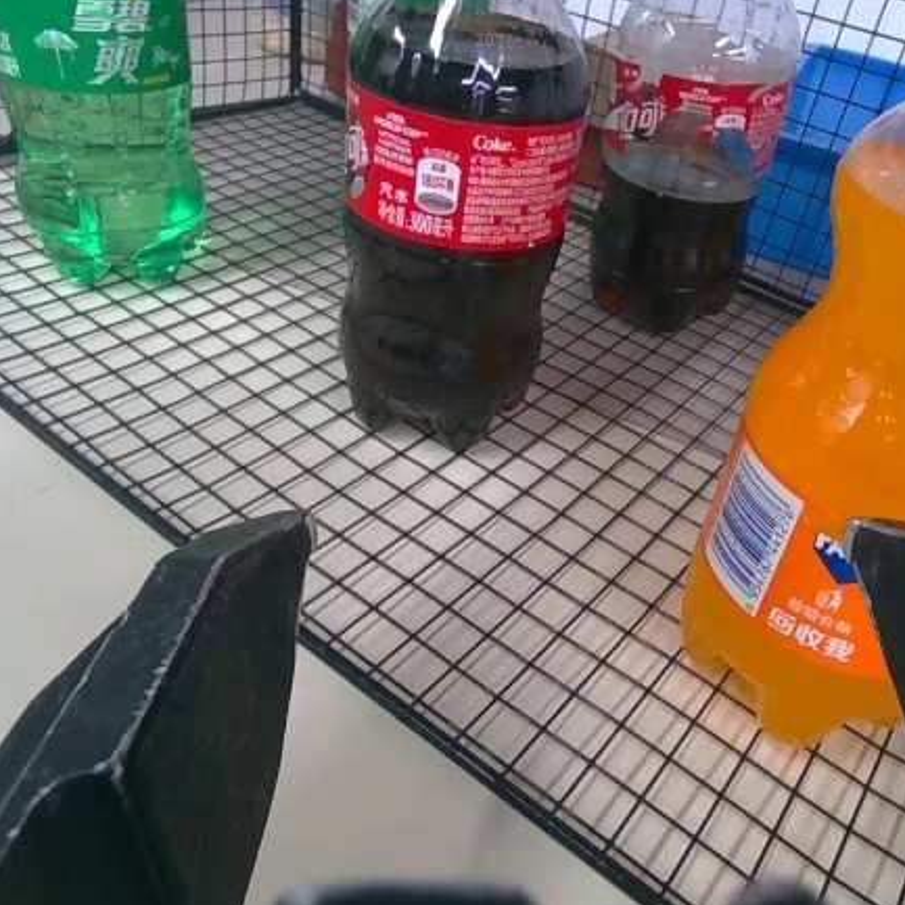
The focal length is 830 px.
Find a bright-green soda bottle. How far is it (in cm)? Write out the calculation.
Pixel: (80, 26)
Endpoints: (12, 121), (188, 99)
Span in pixels = sqrt((188 - 12)**2 + (121 - 99)**2) = 177 px
Actual span ~ 5.5 cm
Depth = focal length * actual span / span in pixels = 830 * 5.5 / 177 = 25.8 cm
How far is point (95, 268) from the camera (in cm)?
29.5
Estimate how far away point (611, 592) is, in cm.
22.1
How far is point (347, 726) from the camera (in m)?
0.179
